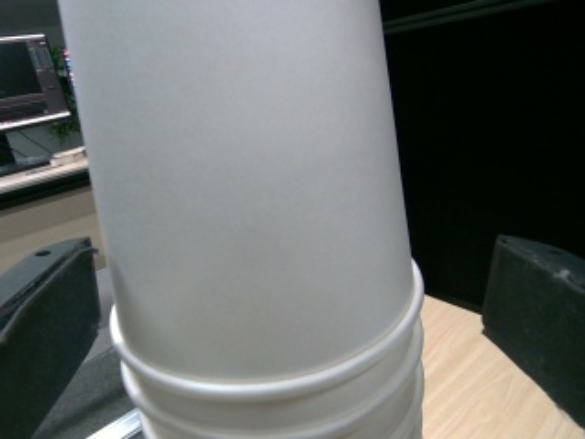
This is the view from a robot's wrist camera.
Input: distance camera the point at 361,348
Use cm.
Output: 7.2 cm
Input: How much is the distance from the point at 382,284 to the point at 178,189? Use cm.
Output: 4.1 cm
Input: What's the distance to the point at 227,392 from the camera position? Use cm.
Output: 6.6 cm
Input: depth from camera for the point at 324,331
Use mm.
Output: 68 mm
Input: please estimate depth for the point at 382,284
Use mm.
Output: 75 mm
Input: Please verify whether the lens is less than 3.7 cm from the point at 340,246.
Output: No
